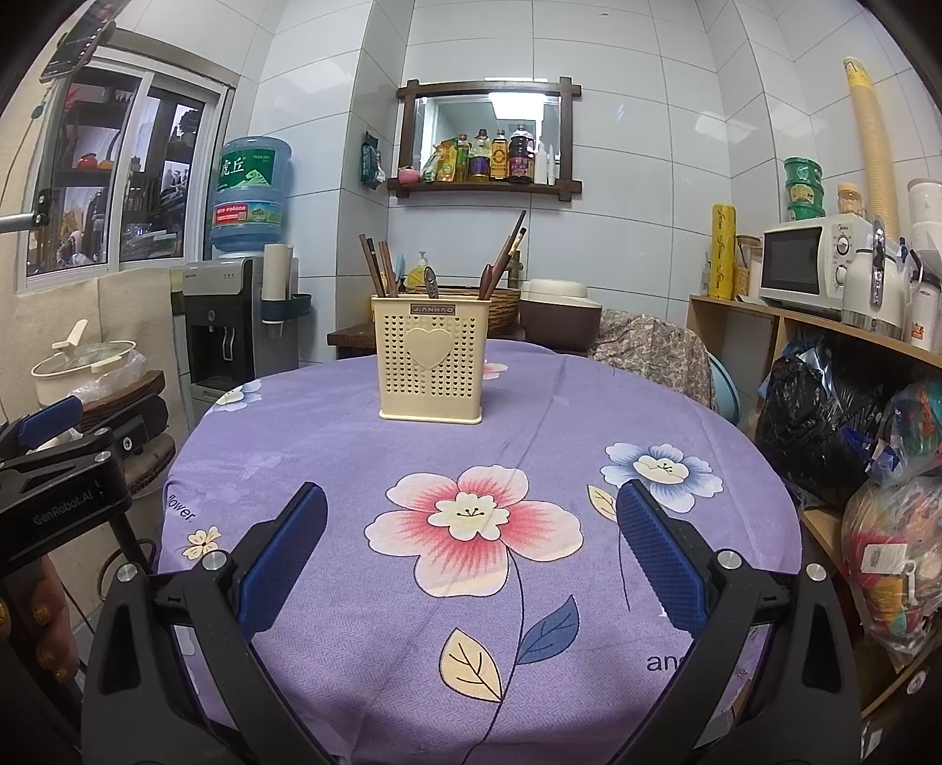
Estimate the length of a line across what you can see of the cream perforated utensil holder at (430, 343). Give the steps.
Physical span ≈ 13.0 cm
Edge pixels: (377, 356), (483, 362)
Span in the image = sqrt((483 - 377)^2 + (362 - 356)^2) = 106 px
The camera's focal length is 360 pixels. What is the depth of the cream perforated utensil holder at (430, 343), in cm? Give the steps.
Depth = focal length * physical span / span in the image = 360 * 13.0 / 106 = 44.2 cm
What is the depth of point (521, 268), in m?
1.316
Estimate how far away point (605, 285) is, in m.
1.332
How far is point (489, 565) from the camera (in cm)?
22.5
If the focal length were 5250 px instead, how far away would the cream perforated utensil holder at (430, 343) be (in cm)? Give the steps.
Depth = focal length * physical span / span in the image = 5250 * 13.0 / 106 = 643.9 cm
